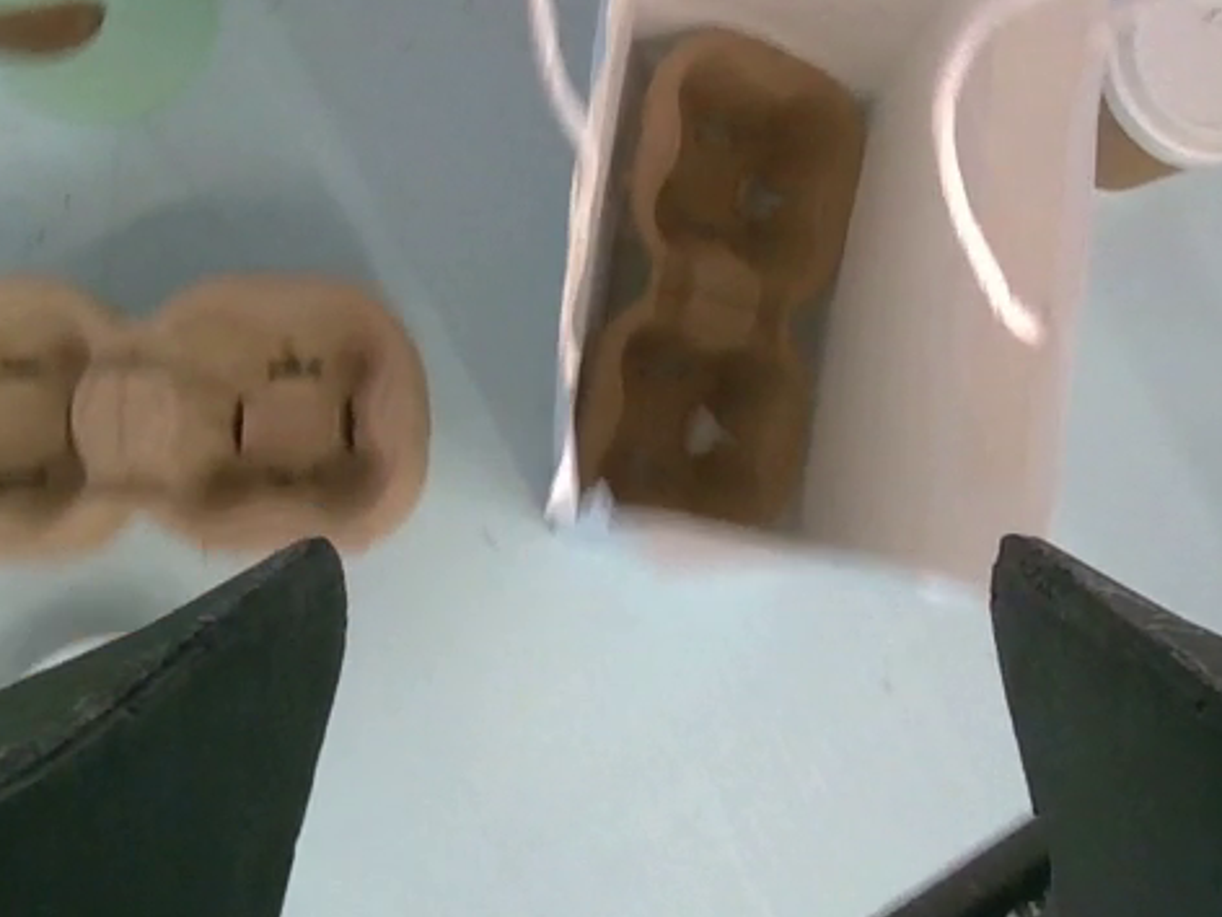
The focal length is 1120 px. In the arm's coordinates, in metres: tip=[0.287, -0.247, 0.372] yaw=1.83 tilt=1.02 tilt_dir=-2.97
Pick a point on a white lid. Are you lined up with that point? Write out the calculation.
White lid: at (1210, 37)
Going straight down, the gripper lands at: (565, 577)
Gap right in the image: about 0.263 m
Gap up in the image: about 0.221 m
Image right, in the arm's axes = (cos(yaw), sin(yaw)) = (cos(1.83), sin(1.83)) = (-0.256, 0.967)
Image up, in the arm's axes = (-sin(yaw), cos(yaw)) = (-0.967, -0.256)
Move = gap right * image right + gap up * image up = 0.263 * (-0.256, 0.967) + 0.221 * (-0.967, -0.256) = (-0.281, 0.198) m
Target = tip + move = (0.287, -0.247) + (-0.281, 0.198) = (0.006, -0.049) m
Length of the move = sqrt((-0.281)^2 + 0.198^2) = 0.344 m
Lined up (within 0.02 m)? 0.344 >= 0.02, so no
